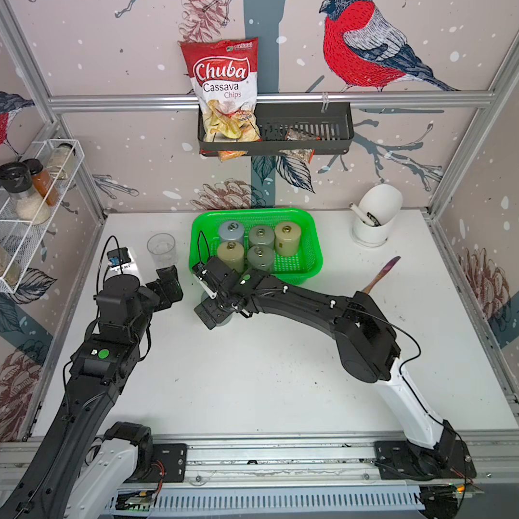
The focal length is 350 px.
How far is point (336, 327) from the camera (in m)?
0.547
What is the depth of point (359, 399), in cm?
83.5
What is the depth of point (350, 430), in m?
0.795
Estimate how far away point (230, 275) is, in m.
0.742
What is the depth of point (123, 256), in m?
0.639
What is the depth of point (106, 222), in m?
1.220
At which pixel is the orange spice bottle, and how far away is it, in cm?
(41, 180), 76.3 cm
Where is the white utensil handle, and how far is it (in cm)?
(365, 218), 106.1 cm
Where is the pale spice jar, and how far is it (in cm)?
(58, 157), 87.5 cm
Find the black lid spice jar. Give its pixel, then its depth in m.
(16, 178), 0.689 m
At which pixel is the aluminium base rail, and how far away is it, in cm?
(279, 461), 75.7 cm
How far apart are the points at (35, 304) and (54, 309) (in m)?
0.074
